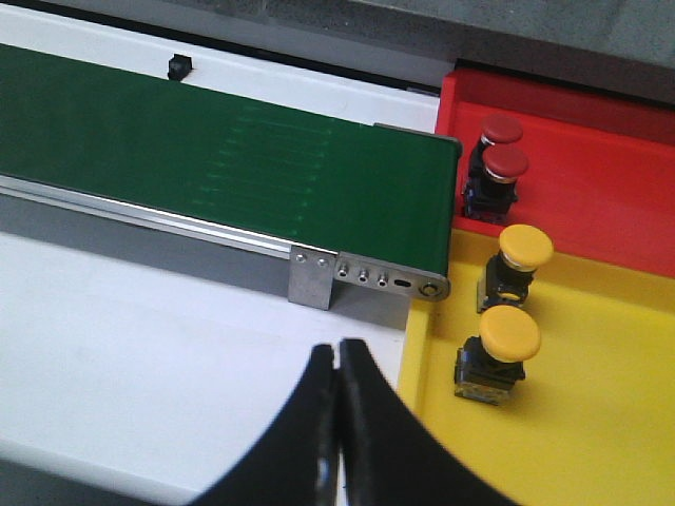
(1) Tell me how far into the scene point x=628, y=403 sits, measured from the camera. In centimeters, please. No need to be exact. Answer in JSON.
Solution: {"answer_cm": 38}
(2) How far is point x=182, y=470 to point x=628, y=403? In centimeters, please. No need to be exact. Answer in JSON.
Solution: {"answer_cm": 31}
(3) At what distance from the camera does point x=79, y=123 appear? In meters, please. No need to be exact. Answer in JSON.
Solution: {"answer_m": 0.42}
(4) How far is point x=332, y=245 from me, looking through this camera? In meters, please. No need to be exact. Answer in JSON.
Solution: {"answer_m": 0.36}
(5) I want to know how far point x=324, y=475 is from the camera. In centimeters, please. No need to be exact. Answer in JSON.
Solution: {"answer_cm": 7}
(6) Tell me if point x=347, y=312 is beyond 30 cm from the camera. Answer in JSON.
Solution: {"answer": true}
